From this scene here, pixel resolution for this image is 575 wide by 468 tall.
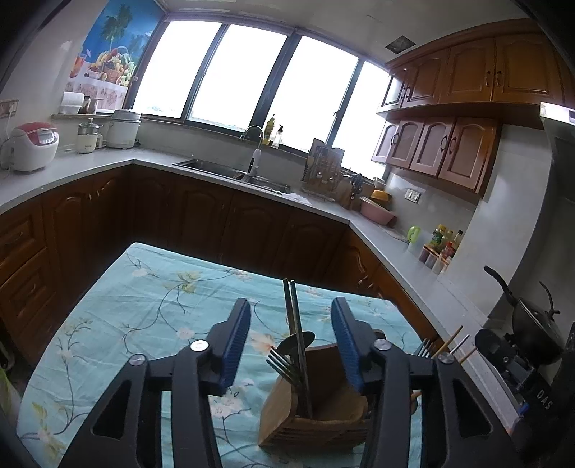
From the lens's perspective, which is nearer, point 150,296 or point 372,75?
point 150,296

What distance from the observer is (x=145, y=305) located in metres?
0.297

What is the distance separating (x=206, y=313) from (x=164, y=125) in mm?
1546

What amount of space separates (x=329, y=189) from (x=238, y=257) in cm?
80.6

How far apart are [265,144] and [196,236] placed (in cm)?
81.1

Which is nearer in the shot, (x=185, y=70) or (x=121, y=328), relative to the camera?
(x=121, y=328)

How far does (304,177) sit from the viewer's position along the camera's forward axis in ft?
4.931

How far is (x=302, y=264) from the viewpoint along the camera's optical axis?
1.230 m

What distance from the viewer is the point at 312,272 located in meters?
1.256

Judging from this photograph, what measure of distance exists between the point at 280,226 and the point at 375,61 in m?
1.577

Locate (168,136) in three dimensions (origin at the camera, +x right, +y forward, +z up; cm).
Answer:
(-86.6, 131.2, 78.0)

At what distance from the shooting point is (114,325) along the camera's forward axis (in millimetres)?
234

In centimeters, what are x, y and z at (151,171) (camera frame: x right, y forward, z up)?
(-71.7, 97.1, 38.6)

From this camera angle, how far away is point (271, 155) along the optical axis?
4.972 ft

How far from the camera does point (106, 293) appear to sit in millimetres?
273

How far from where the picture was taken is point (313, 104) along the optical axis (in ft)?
4.762

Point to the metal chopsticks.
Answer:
[295,324]

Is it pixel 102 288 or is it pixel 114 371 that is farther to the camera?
pixel 102 288
